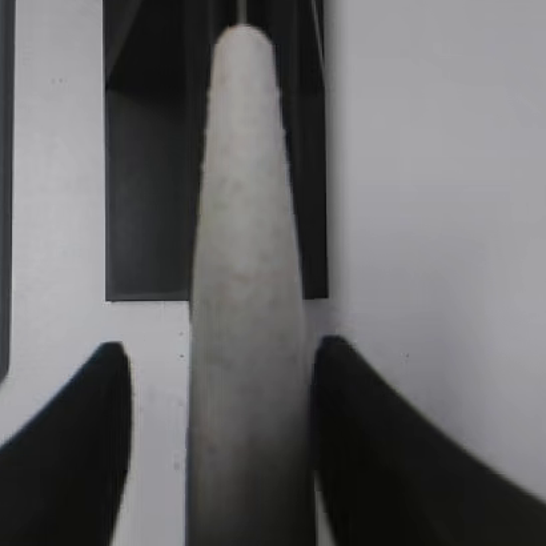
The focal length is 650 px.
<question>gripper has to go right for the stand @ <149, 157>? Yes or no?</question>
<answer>no</answer>
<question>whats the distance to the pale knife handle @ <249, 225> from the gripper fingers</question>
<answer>4.1 centimetres</answer>
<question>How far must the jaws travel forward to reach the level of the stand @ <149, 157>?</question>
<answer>12.3 centimetres</answer>
